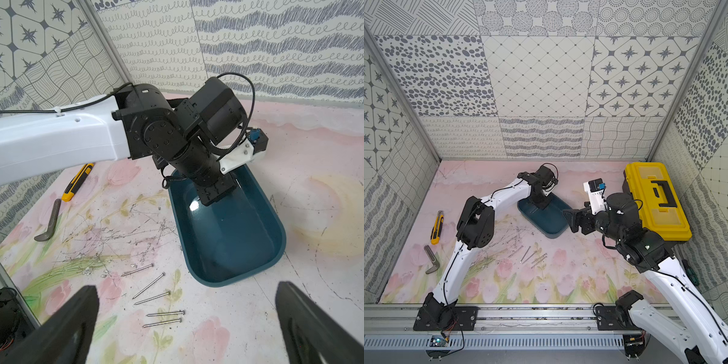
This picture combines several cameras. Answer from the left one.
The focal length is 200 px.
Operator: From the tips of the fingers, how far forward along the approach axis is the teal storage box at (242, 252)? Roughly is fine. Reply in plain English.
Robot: Looking down the gripper's axis, the fingertips are behind the teal storage box at (242, 252) by 0.22 m.
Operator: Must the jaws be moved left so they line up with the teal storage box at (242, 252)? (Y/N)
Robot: N.
